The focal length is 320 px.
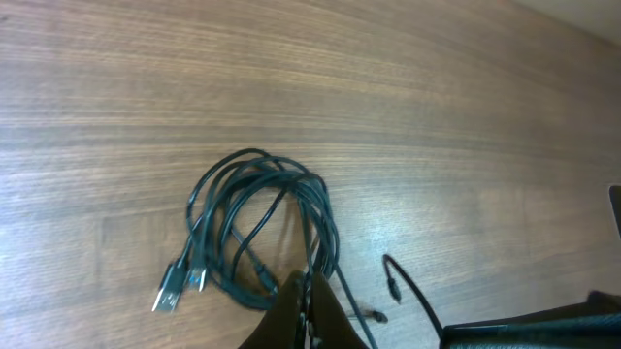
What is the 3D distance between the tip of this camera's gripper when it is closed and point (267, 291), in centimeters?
16.1

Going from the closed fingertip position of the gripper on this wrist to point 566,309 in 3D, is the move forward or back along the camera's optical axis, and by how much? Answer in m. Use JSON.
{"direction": "forward", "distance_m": 0.052}

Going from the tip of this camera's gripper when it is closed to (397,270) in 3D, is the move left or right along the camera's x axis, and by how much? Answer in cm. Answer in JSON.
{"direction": "right", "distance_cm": 8.5}

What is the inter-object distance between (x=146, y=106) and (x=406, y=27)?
29.0 cm

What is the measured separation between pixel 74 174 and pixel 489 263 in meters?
0.417

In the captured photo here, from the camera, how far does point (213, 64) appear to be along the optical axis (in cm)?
24.7

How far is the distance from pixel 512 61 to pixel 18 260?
0.583m

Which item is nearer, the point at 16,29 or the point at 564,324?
the point at 564,324

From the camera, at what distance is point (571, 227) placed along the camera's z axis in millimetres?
476

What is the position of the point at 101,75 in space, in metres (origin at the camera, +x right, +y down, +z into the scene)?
(-0.141, -0.068, 0.210)

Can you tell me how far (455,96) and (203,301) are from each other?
1.161 feet

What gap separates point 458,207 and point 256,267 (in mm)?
244

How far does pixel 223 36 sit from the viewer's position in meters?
0.254

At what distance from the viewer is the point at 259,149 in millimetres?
255

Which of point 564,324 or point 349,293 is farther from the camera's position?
point 349,293

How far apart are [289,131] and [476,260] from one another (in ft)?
0.878

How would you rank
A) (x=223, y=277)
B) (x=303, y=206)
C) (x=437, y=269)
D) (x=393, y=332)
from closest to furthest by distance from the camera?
(x=223, y=277)
(x=303, y=206)
(x=393, y=332)
(x=437, y=269)

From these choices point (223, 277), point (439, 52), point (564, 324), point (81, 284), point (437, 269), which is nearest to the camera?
point (564, 324)

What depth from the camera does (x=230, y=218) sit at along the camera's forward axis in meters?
0.232

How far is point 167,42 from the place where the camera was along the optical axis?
0.233 metres

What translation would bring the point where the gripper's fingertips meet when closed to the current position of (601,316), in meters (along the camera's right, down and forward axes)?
(0.128, 0.028, 0.042)

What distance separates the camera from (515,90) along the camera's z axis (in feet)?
1.480

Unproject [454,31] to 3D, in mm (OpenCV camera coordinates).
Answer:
(184, -185, 400)

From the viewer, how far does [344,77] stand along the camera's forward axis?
0.307m

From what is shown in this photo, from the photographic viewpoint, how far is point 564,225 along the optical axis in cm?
46.7

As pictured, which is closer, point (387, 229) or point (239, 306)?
point (239, 306)

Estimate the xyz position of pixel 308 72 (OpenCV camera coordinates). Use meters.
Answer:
(-0.003, -0.094, 0.287)
